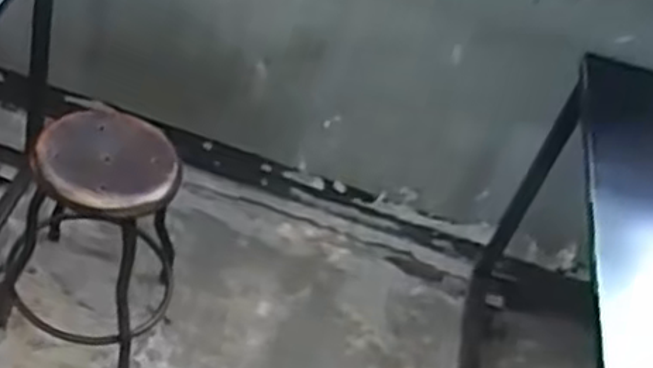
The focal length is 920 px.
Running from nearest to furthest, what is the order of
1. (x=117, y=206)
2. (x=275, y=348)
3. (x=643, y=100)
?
1. (x=117, y=206)
2. (x=643, y=100)
3. (x=275, y=348)

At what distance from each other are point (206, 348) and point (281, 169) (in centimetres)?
43.3

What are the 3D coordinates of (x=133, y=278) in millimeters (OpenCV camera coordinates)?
(-369, 182, 1733)

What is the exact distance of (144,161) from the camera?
4.758 feet

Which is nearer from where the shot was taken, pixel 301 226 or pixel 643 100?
pixel 643 100

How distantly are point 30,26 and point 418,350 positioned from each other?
3.164ft

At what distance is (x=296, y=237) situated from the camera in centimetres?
192.9

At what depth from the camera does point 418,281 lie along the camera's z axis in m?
1.935

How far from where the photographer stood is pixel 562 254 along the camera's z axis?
76.04 inches

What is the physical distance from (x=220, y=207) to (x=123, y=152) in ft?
1.674

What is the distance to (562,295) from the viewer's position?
1.925 metres

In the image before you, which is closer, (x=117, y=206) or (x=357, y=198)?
(x=117, y=206)

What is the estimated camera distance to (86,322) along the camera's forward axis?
1650 millimetres

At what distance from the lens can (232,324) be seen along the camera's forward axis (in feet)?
5.843

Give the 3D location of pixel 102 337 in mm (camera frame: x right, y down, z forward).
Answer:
(-398, 276, 1605)

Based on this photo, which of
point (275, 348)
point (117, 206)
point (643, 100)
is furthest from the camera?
point (275, 348)

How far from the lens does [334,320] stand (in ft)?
5.994

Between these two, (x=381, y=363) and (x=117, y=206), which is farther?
(x=381, y=363)

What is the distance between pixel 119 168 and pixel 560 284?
0.953 meters

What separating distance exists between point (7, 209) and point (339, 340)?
2.332ft

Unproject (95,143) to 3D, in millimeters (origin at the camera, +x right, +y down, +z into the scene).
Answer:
(-376, -66, 1467)

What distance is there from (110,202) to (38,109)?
0.612m

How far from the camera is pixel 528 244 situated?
1.911 metres
